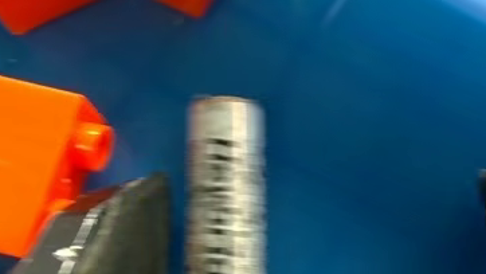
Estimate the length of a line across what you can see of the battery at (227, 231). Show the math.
True span ≈ 1.4 cm
Edges: (188, 231), (263, 231)
Apparent span = 263 - 188 = 75 px
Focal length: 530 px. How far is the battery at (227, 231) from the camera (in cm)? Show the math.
Depth = focal length * true span / apparent span = 530 * 1.4 / 75 = 9.9 cm
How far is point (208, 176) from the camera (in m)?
0.100
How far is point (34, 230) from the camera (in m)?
0.092
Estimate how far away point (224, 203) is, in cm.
9.8
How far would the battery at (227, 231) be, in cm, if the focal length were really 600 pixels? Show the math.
Depth = focal length * true span / apparent span = 600 * 1.4 / 75 = 11.2 cm
